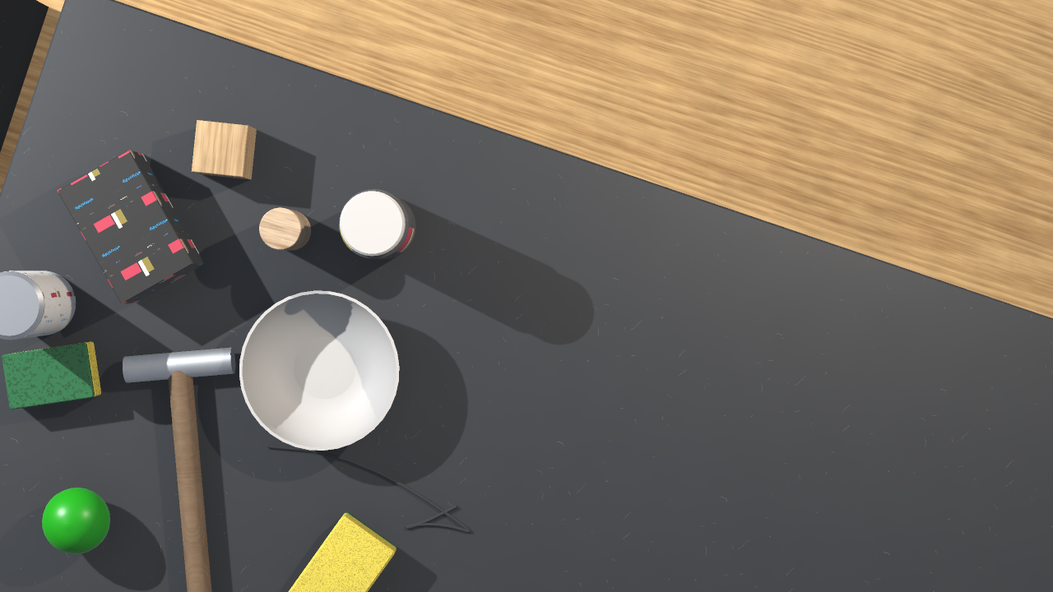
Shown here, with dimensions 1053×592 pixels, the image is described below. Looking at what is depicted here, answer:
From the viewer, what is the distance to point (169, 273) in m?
1.700

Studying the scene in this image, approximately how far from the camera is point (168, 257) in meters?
1.699

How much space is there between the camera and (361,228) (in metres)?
1.632

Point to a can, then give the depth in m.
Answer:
(34, 303), 1.642 m

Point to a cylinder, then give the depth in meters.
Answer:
[285,229], 1.685 meters

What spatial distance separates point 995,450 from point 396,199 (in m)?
0.667

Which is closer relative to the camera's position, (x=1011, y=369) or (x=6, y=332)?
(x=6, y=332)

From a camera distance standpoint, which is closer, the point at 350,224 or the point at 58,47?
the point at 350,224

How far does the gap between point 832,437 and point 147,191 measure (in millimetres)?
736

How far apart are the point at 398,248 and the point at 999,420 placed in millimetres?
643

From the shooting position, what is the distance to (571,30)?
2.474 metres

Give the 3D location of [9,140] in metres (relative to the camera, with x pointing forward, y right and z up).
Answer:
(2.479, -0.747, 0.225)

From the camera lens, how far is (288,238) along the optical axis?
168.5 cm

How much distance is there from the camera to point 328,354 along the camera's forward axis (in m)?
1.760

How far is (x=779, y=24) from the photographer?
2473 mm

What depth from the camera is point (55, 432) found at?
176.6 cm

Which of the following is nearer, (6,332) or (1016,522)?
(6,332)

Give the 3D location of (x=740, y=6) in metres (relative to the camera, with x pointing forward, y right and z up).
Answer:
(2.473, 0.309, 0.418)

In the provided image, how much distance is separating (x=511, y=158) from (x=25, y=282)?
1.625ft
